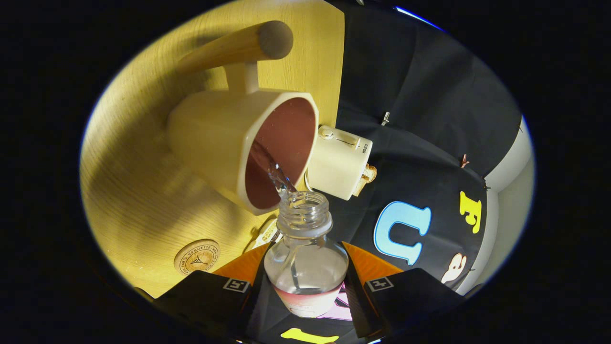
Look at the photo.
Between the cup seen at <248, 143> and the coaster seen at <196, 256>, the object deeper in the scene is the coaster.
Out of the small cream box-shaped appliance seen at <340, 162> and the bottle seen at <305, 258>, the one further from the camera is the small cream box-shaped appliance.
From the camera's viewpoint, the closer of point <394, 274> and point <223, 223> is point <394, 274>.
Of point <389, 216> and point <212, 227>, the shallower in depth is point <212, 227>.
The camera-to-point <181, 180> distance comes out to 11.6 cm.
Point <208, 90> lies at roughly 9.9 cm from the camera.
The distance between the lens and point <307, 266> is 8.8 cm.
